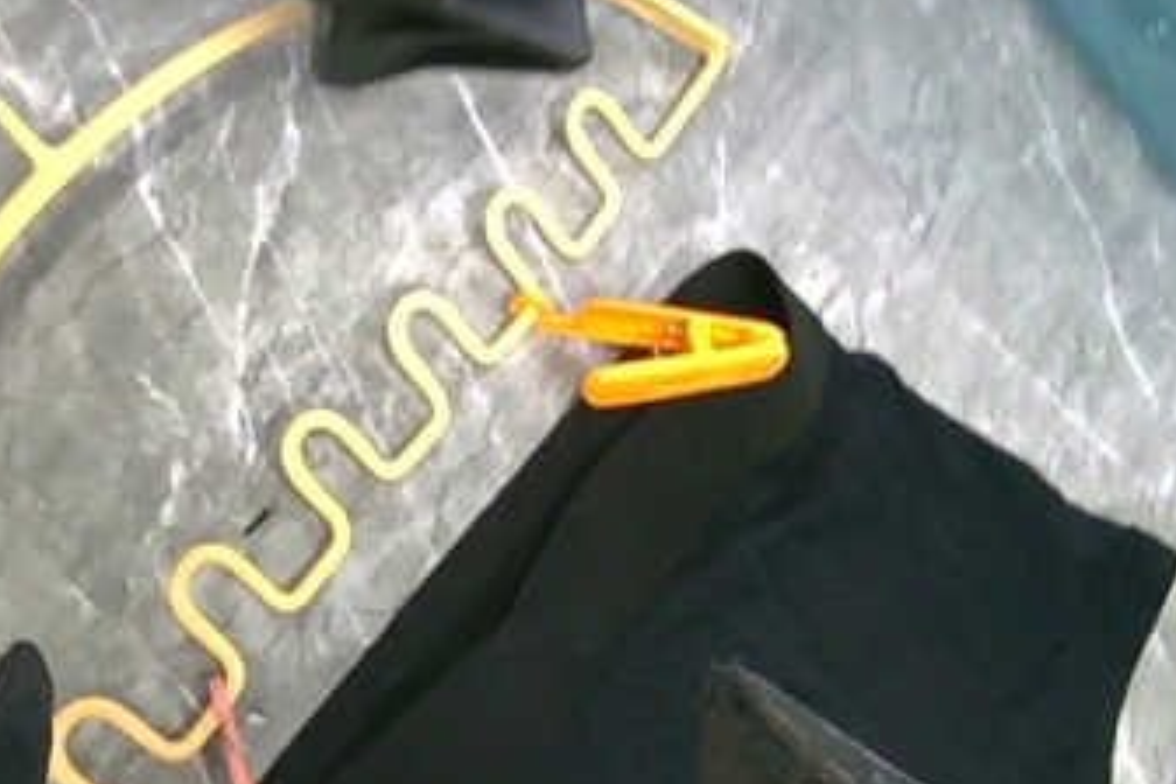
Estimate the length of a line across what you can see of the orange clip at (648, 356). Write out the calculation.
Actual span ≈ 3.0 cm
Edge pixels: (645, 404), (653, 302)
Span in pixels = √((653 − 645)² + (404 − 302)²) = 102 px
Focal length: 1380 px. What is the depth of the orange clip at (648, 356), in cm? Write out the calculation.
Depth = focal length × actual span / span in pixels = 1380 × 3.0 / 102 = 40.6 cm
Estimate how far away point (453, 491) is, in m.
0.385
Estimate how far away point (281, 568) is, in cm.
36.1
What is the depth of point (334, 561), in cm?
36.4
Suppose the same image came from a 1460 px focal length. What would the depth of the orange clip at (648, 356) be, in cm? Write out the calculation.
Depth = focal length × actual span / span in pixels = 1460 × 3.0 / 102 = 42.9 cm
